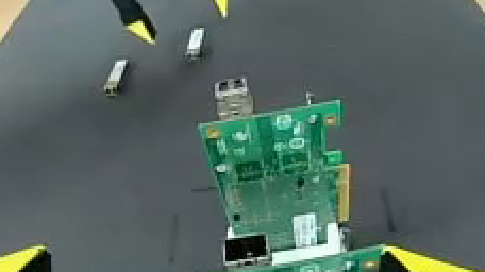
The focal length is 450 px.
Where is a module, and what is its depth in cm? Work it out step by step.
Pixel: (275, 175)
Edges: (221, 191), (346, 168)
Size in pixels = sqrt((346 - 221)^2 + (191 - 168)^2) = 127 px
Real size ≈ 6.6 cm
Distance = focal length * real size / size in pixels = 450 * 6.6 / 127 = 23.4 cm
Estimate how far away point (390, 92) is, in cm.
40.3
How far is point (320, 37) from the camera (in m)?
0.489
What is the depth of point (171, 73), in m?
0.491
